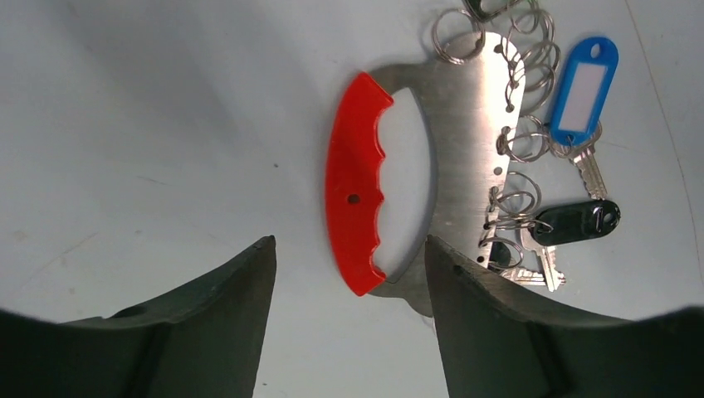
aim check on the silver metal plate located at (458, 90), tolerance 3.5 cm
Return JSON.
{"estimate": false}
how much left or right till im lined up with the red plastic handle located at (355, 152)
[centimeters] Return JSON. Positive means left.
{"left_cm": -0.2}
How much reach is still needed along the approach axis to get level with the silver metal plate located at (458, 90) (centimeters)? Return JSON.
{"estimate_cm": 6.2}
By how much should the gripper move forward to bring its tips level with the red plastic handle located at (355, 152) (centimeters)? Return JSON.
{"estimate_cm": 4.7}
